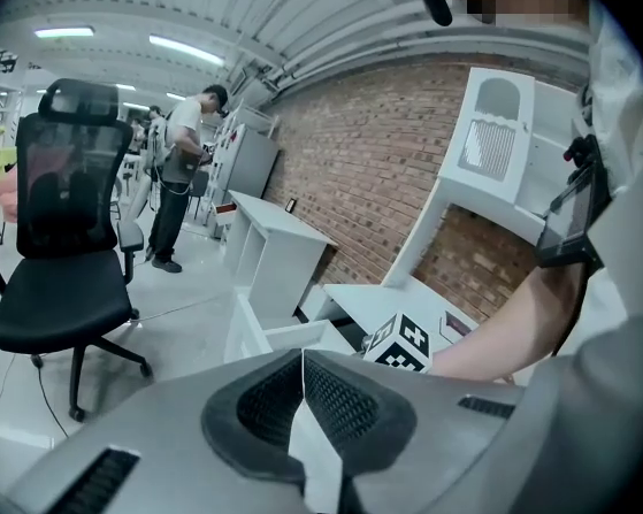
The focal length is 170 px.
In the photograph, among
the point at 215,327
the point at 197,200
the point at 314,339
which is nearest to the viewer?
the point at 314,339

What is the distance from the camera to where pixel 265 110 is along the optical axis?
3017 millimetres

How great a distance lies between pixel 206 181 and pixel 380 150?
8.421 ft

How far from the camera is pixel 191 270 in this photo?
1.353 meters

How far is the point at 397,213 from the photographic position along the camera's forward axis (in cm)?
104.1

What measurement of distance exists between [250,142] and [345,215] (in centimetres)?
163.1

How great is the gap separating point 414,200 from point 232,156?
2.077 meters

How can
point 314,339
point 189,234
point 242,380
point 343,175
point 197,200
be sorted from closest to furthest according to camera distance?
point 242,380 < point 314,339 < point 343,175 < point 189,234 < point 197,200

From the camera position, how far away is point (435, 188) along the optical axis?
0.624 meters

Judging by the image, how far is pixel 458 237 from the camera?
787 mm

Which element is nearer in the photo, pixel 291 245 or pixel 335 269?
pixel 291 245

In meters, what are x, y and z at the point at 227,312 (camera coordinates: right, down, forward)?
(-0.695, 0.411, 1.142)

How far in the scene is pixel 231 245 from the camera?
162.8 centimetres

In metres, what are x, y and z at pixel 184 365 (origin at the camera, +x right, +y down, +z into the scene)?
(-0.702, 0.567, 0.651)

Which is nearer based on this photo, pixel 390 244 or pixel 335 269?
pixel 390 244

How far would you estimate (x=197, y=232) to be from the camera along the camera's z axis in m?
2.079

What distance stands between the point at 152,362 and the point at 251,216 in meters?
1.039

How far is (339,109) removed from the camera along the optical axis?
148.7 cm

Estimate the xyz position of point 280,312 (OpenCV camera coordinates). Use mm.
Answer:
(-329, 446, 1333)

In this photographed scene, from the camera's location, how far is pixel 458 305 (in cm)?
74.9

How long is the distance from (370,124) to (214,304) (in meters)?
1.891

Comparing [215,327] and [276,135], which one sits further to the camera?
[276,135]

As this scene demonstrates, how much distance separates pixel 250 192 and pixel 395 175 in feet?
6.052
